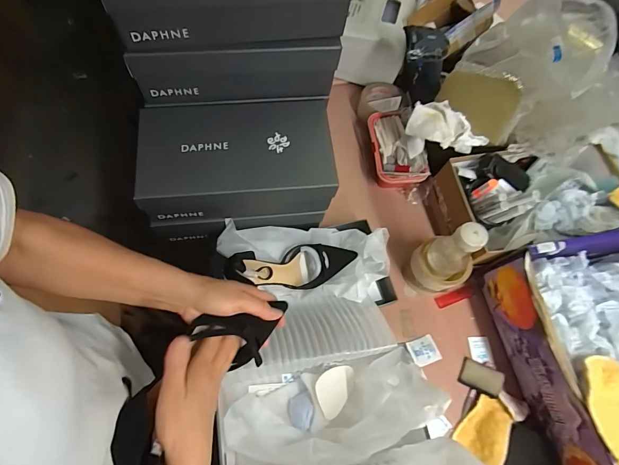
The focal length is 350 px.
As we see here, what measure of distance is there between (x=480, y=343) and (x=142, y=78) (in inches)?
27.84

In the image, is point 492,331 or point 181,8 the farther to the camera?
point 492,331

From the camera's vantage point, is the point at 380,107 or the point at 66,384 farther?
the point at 380,107

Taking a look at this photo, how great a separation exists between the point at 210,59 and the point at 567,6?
58.6 centimetres

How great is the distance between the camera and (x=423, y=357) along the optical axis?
63.7 centimetres

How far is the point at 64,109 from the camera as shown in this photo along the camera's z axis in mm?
1468

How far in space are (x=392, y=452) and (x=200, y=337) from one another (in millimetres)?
329

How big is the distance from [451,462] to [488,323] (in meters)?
0.363

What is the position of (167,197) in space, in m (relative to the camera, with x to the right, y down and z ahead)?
(-0.208, -0.051, 0.495)

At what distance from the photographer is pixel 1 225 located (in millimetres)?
293

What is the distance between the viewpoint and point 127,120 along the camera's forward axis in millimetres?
1509

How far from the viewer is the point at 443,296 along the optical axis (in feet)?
2.226

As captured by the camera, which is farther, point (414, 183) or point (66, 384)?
point (414, 183)

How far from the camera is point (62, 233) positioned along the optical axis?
0.358 m

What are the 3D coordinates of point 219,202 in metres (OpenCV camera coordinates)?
(-0.140, -0.046, 0.531)

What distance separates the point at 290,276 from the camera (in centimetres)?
63.3

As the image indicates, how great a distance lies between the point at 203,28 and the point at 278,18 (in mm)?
97

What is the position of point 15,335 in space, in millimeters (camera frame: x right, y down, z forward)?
(-199, 70, 220)

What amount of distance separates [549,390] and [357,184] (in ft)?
1.547

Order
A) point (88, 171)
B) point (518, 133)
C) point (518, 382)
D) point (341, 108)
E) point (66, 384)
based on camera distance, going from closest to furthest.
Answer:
point (66, 384) < point (518, 382) < point (518, 133) < point (341, 108) < point (88, 171)

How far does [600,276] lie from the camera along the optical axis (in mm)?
567

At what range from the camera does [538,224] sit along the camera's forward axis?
66.6 cm

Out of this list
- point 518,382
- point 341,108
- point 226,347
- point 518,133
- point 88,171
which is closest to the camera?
point 226,347
